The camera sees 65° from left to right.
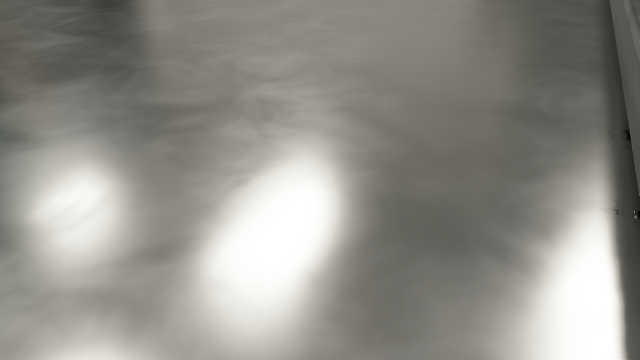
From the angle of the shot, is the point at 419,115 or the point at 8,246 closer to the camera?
the point at 8,246

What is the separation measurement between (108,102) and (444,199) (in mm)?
213

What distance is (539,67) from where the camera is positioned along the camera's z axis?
351mm

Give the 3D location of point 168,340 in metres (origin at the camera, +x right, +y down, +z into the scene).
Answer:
(-0.044, 0.047, 0.147)

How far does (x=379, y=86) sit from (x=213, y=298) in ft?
0.666

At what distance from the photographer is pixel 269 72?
1.148 ft

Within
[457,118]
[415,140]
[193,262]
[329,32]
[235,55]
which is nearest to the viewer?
[193,262]

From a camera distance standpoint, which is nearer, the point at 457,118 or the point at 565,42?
the point at 457,118

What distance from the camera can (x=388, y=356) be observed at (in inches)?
5.54

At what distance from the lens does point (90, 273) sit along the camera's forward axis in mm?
172

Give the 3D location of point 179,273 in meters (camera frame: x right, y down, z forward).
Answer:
(-0.048, 0.032, 0.172)

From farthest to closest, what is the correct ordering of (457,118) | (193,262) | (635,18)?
1. (635,18)
2. (457,118)
3. (193,262)

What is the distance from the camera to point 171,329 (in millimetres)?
150

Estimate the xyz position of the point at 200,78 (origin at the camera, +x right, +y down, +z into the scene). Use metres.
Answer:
(-0.081, -0.069, 0.341)

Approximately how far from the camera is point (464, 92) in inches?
12.29

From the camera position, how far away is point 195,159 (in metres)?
0.242

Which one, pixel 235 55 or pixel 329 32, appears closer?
pixel 235 55

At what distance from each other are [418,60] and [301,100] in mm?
112

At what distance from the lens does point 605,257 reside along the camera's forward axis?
0.577ft

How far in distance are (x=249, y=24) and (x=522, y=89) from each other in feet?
0.858

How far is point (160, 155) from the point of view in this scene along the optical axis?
246mm

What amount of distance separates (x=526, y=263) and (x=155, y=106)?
0.735 feet

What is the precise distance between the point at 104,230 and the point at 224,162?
65 millimetres
